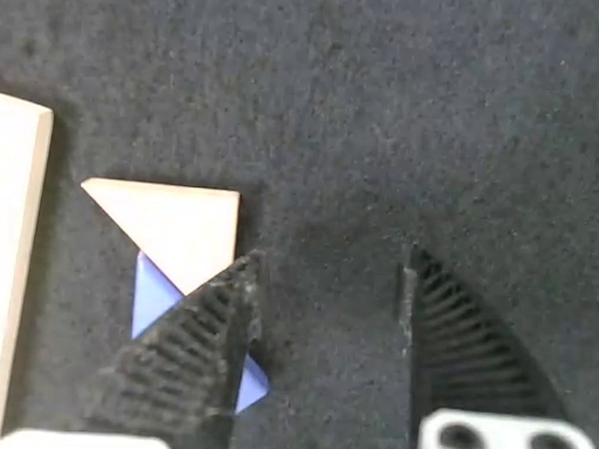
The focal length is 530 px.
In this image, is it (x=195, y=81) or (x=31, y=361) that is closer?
(x=195, y=81)

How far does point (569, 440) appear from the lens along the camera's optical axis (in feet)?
0.248

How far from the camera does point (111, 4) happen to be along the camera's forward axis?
4.56 inches

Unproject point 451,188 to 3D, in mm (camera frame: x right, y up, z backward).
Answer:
(38, 9, -131)

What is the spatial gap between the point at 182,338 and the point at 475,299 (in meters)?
0.058

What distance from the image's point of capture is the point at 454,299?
10.8cm

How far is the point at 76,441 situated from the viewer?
0.252 feet

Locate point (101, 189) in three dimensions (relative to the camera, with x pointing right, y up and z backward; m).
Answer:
(-0.046, 0.008, -0.125)

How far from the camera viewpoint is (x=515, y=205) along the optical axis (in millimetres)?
133

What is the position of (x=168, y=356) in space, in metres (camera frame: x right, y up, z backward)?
(-0.023, -0.023, -0.096)

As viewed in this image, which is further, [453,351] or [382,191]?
[382,191]

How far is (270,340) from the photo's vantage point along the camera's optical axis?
0.465 ft

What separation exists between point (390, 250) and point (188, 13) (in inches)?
2.91

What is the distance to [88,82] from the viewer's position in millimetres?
121

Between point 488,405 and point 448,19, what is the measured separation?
8.2 cm

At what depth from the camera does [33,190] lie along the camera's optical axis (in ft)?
0.407

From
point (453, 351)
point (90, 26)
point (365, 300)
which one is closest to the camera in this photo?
point (453, 351)

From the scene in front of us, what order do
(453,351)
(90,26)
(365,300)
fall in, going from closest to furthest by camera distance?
(453,351) → (90,26) → (365,300)

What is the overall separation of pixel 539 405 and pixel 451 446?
1.9 cm

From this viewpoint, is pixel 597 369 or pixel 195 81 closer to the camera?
pixel 195 81

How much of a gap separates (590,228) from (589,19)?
51mm

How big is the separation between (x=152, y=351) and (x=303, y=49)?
0.235ft

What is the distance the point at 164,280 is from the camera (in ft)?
0.434
